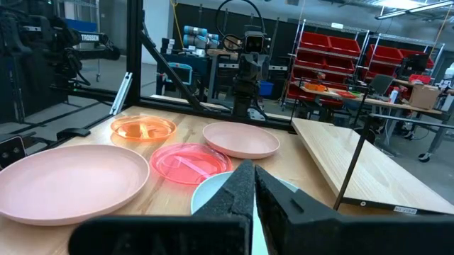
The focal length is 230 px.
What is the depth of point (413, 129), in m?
3.665
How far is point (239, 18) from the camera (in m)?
4.055
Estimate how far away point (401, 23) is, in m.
4.135
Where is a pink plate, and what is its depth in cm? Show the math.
Pixel: (238, 139)
Edges: (203, 133), (278, 148)
Size in the image = sqrt((278 - 203)^2 + (148 - 133)^2) = 76 px
True size ≈ 18.6 cm
Depth = focal length * true size / size in the image = 230 * 18.6 / 76 = 56.3 cm
